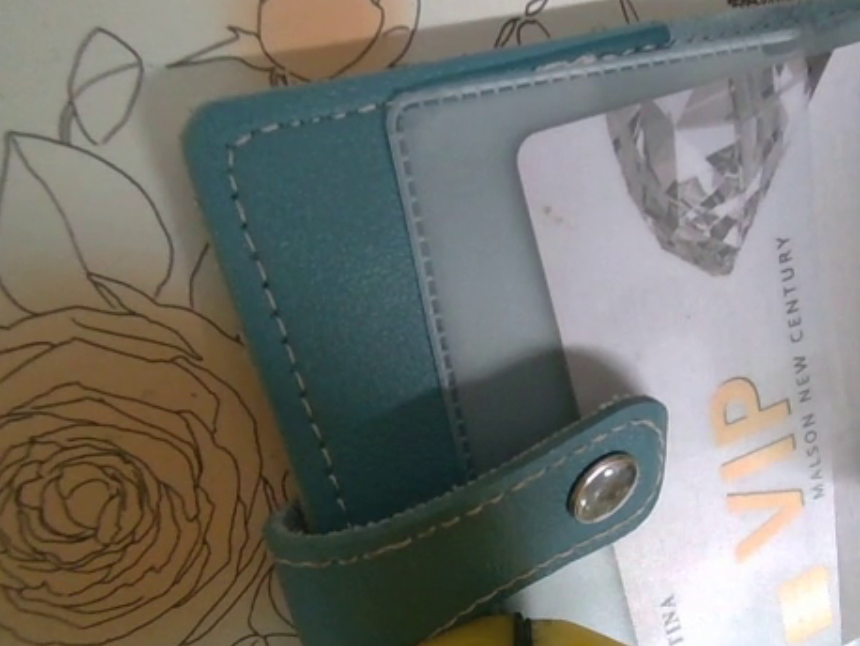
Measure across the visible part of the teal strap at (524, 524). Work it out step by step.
Real size ≈ 4.6 cm
Edge pixels: (290, 603), (662, 479)
Size in the image = √((662 − 290)² + (603 − 479)²) = 392 px
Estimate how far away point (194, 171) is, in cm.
6.7
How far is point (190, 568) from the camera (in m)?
0.079
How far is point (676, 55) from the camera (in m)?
0.086
